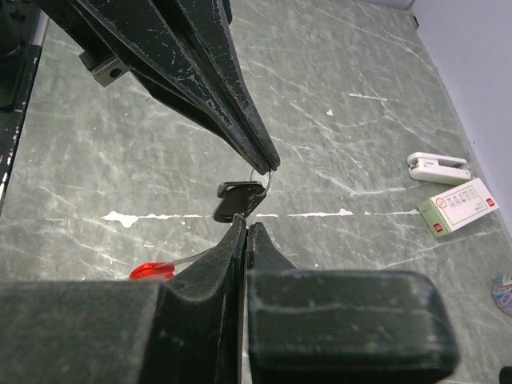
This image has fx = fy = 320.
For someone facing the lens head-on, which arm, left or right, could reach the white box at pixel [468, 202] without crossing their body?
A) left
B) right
A)
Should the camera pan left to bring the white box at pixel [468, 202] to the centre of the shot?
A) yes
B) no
B)
